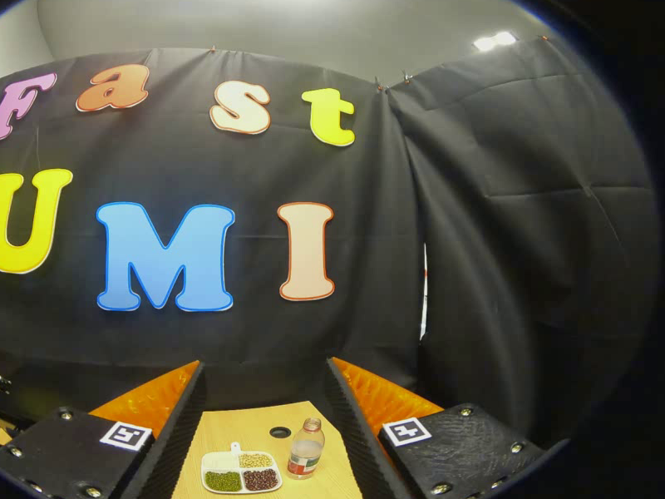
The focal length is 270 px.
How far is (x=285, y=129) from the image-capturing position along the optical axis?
0.687 metres

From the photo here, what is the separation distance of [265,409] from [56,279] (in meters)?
0.671

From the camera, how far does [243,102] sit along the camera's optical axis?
623 mm

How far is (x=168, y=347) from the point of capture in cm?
49.6

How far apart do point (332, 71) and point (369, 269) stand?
2.718 feet

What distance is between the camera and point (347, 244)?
756 mm

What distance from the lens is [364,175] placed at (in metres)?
0.801

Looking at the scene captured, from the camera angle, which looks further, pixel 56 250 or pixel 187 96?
pixel 187 96

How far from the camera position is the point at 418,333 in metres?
0.763

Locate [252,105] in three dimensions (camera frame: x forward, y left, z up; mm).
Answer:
(638, 199, 473)

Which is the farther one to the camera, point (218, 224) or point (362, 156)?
point (362, 156)

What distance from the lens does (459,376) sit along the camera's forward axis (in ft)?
2.086

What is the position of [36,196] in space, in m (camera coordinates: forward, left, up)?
(0.315, 0.677, 0.156)

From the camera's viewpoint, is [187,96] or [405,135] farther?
[405,135]

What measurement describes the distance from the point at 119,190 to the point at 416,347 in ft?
3.118

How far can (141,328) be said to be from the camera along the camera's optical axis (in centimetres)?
46.7

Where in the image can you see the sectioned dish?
[242,472]

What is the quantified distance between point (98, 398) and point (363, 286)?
0.821 meters
